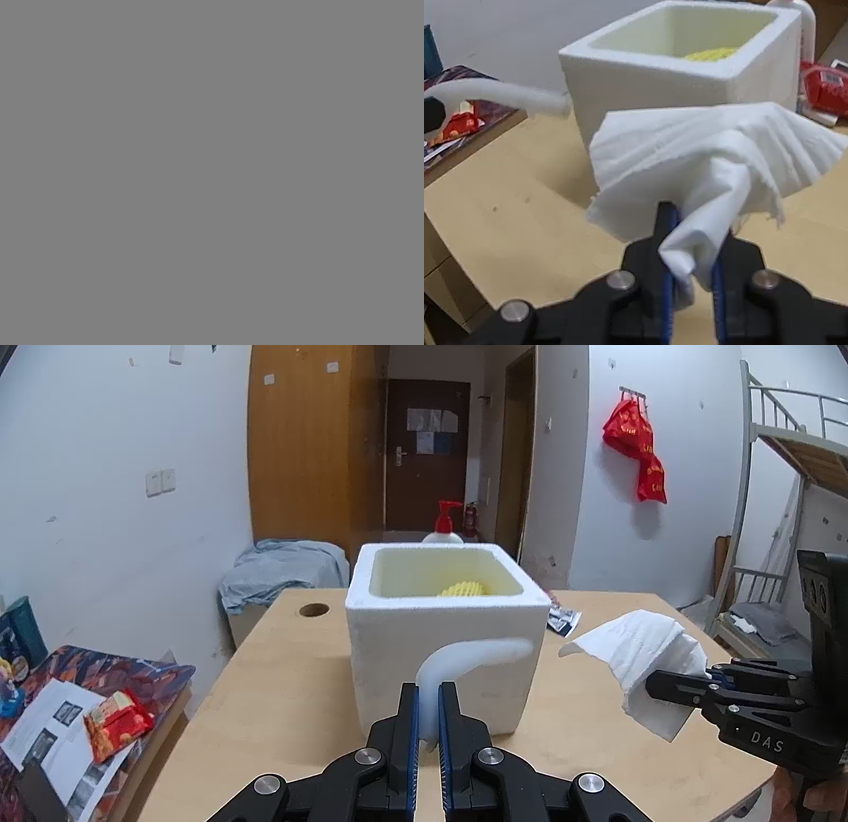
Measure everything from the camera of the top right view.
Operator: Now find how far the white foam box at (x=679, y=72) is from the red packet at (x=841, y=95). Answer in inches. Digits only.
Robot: 10.6
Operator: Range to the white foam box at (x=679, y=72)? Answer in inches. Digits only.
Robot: 8.6
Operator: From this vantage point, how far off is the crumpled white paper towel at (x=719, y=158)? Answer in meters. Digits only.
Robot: 0.100
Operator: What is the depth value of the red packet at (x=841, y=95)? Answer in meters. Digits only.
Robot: 0.366
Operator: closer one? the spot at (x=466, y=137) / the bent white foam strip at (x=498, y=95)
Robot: bent white foam strip at (x=498, y=95)
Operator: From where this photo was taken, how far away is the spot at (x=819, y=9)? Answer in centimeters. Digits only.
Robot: 184.8
